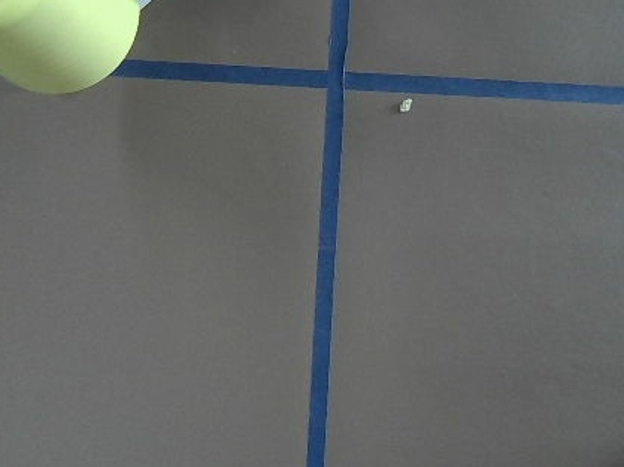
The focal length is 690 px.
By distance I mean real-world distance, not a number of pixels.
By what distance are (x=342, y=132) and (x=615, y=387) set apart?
0.208 meters

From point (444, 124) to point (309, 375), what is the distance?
157mm

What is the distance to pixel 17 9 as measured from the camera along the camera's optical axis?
228mm

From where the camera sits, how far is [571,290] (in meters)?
0.385

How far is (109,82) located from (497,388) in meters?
0.273

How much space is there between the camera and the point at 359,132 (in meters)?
0.382

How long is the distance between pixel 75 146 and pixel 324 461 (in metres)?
0.222

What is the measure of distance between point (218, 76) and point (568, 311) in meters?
0.233

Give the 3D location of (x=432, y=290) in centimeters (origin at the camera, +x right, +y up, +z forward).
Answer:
(6.7, -3.1, 38.5)

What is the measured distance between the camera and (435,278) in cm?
38.5

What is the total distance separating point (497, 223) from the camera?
384mm

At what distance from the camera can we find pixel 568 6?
1.244ft

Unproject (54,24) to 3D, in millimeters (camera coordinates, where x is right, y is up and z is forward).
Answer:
(-91, 74, 246)

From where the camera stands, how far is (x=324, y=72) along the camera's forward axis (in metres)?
0.381

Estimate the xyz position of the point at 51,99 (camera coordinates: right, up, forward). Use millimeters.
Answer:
(-143, 74, 382)

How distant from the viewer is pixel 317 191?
38.3 centimetres

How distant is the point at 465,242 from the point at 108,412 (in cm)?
21.9

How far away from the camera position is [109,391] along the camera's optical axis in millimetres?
387
